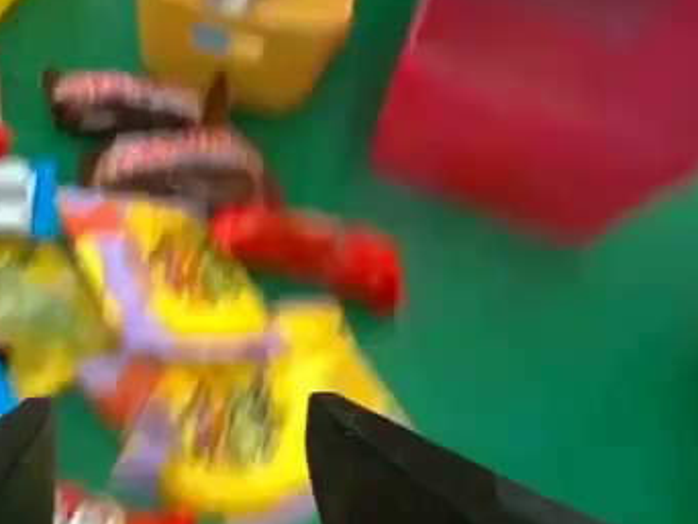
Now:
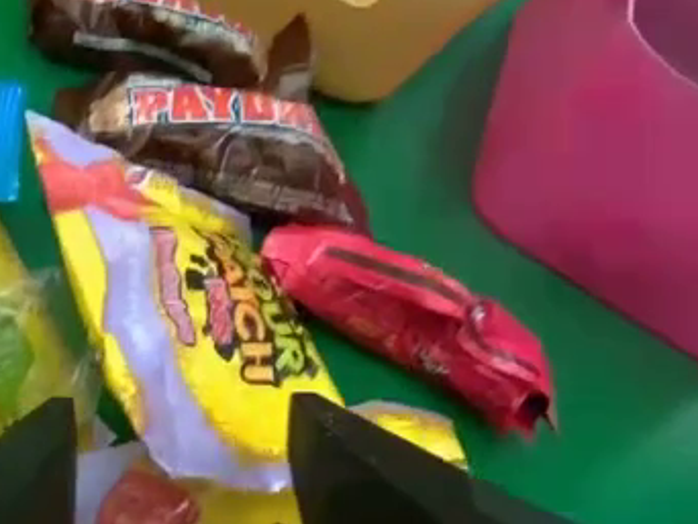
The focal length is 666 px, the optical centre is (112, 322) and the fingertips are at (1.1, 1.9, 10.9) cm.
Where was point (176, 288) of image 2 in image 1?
[145, 263]
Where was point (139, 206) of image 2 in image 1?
[122, 226]
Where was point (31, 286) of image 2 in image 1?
[71, 277]
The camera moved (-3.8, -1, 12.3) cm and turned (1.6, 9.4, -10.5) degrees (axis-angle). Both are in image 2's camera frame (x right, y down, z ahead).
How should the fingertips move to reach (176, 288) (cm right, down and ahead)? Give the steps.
In image 1: (145, 263)
Lens distortion: small
Without the rotation = (145, 263) rotated by (-1.6, -9.4, 10.5) degrees = (45, 278)
Disparity in x = 45 - 176 = -131 px
Pixels from centre = 45 - 112 = -67 px
Depth = (focal length * move right - pixels from centre * move ahead) / disparity = (666 * (-3.8) - (-67) * 12.3) / (-131) = (-2530.8 - (-824.1)) / (-131) = -1706.7 / (-131) = 13.0 cm
Right of the camera = (x - centre x) * depth / focal length = (176 - 112) * 13.0 / 666 = 1.2 cm
Down from the camera = (y - centre y) * depth / focal length = (288 - 322) * 13.0 / 666 = -0.7 cm
From the fingertips = (right, down, depth) - fingertips = (1.2, -0.7, 13.0) - (1.1, 1.9, 10.9) = (0.1, -2.6, 2.1) cm
Is that point where the fingertips would close? no
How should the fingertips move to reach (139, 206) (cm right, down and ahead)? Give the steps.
In image 1: (122, 226)
Lens distortion: small
Without the rotation = (122, 226) rotated by (-1.6, -9.4, 10.5) degrees = (29, 237)
Disparity in x = 29 - 139 = -110 px
Pixels from centre = 29 - 112 = -83 px
Depth = (focal length * move right - pixels from centre * move ahead) / disparity = (666 * (-3.8) - (-83) * 12.3) / (-110) = (-2530.8 - (-1020.9)) / (-110) = -1509.9 / (-110) = 13.7 cm
Right of the camera = (x - centre x) * depth / focal length = (139 - 112) * 13.7 / 666 = 0.6 cm
Down from the camera = (y - centre y) * depth / focal length = (206 - 322) * 13.7 / 666 = -2.4 cm
From the fingertips = (right, down, depth) - fingertips = (0.6, -2.4, 13.7) - (1.1, 1.9, 10.9) = (-0.5, -4.3, 2.8) cm
Is that point where the fingertips would close? no
